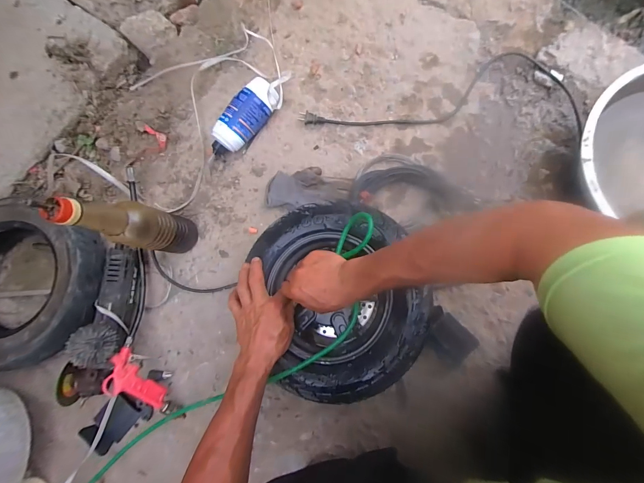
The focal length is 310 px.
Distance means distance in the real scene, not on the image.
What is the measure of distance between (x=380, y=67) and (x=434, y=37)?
14.5 centimetres

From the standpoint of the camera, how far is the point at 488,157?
2.066 ft

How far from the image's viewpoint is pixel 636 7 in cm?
70.0

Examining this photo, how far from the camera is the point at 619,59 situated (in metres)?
0.653

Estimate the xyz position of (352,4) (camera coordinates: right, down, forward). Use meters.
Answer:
(0.072, -0.556, 0.712)

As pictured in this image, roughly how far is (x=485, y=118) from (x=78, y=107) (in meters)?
0.919

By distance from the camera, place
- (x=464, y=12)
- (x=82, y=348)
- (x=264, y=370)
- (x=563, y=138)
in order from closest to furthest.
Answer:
(x=264, y=370)
(x=82, y=348)
(x=563, y=138)
(x=464, y=12)

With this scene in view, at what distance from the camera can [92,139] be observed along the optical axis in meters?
0.718

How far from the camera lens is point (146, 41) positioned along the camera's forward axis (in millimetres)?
743

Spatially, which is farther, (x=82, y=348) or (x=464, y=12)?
(x=464, y=12)

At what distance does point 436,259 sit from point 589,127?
46.9 centimetres

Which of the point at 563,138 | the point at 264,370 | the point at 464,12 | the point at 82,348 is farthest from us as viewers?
the point at 464,12

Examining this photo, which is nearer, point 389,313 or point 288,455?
point 389,313

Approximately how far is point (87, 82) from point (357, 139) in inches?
25.41

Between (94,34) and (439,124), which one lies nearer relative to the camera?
(439,124)

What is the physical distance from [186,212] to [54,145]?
1.199ft

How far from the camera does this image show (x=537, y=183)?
0.632 metres

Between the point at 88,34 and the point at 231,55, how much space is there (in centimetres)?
36.1

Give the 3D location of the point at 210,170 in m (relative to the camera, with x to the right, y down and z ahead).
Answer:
(-0.241, -0.153, 0.678)

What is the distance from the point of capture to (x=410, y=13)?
702mm

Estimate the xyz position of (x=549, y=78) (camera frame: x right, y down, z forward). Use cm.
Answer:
(50.5, -36.0, 65.7)

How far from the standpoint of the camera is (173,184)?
27.20 inches

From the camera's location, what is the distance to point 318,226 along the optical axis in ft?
1.805
